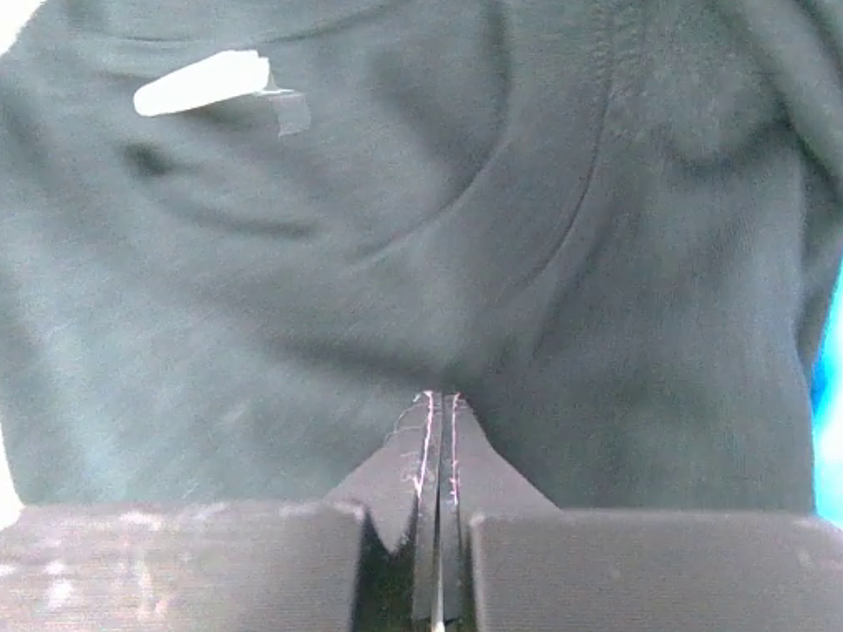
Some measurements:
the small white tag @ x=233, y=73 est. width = 11 mm
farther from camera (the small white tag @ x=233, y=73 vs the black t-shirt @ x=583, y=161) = the small white tag
